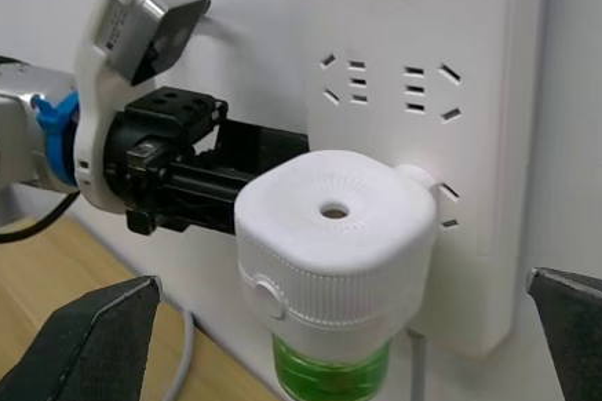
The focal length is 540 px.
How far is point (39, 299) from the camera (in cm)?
49.1
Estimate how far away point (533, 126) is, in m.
0.180
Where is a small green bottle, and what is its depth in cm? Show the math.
Position in the image: (320, 385)
Edge pixels: (277, 372), (384, 377)
Size in the image = √((384 − 277)² + (377 − 372)²) = 107 px
Actual size ≈ 3.8 cm
Depth = focal length × actual size ÷ size in the image = 540 × 3.8 ÷ 107 = 19.2 cm
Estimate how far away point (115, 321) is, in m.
0.081
